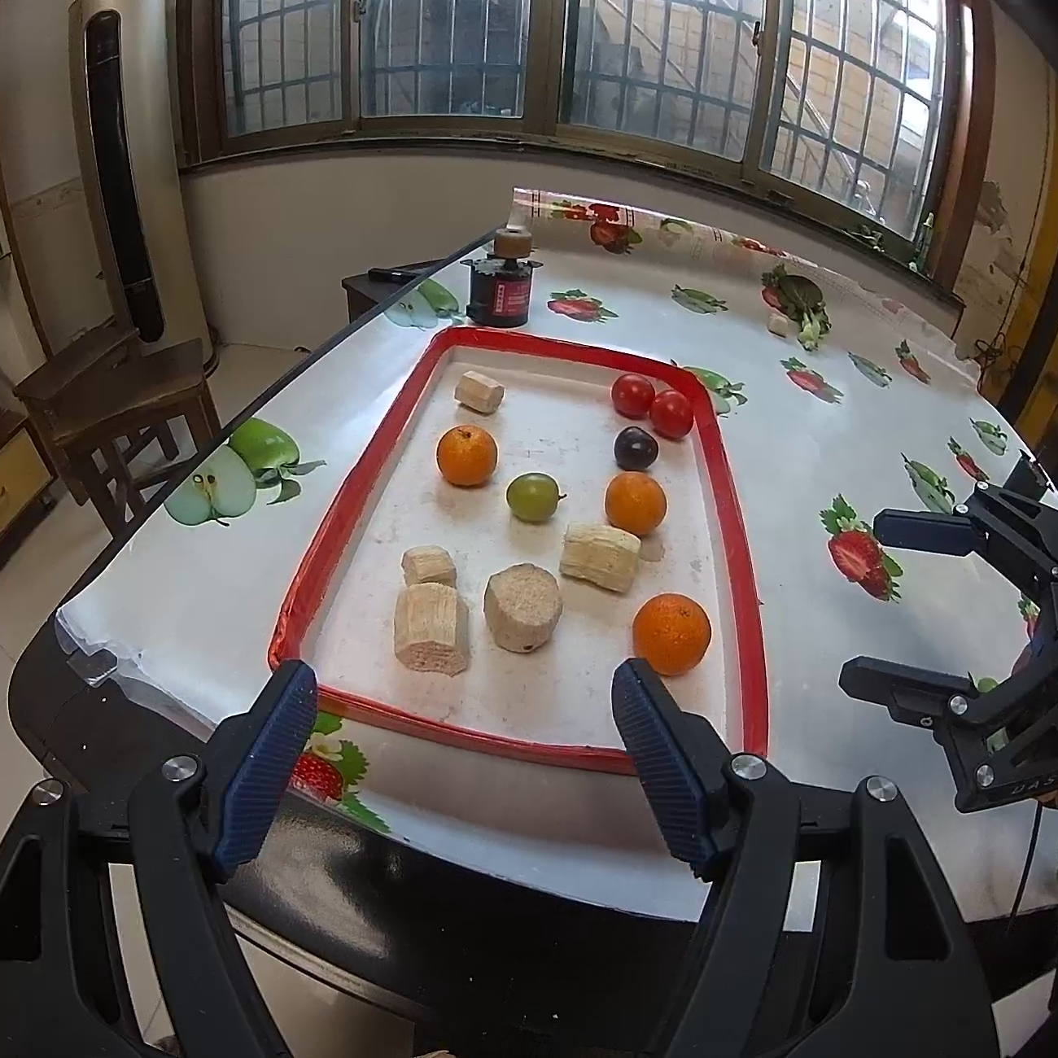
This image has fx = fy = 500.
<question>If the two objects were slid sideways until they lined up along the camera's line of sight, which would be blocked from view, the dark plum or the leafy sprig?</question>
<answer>the leafy sprig</answer>
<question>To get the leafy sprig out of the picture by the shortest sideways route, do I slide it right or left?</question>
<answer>right</answer>
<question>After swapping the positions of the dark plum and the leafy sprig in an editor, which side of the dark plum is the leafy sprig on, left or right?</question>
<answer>left</answer>
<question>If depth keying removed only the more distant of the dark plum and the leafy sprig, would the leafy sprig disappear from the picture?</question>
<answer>yes</answer>
